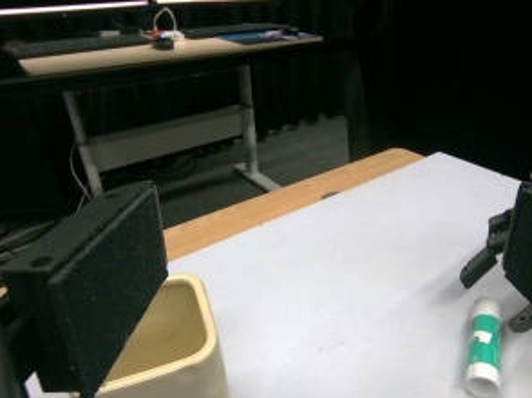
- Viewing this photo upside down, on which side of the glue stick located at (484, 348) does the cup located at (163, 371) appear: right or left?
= right
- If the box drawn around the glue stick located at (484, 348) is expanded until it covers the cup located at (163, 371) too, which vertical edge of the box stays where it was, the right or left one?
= right
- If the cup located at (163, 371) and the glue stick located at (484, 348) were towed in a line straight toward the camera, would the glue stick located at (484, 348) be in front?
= no
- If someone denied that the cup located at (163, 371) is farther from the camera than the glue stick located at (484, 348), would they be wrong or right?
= right
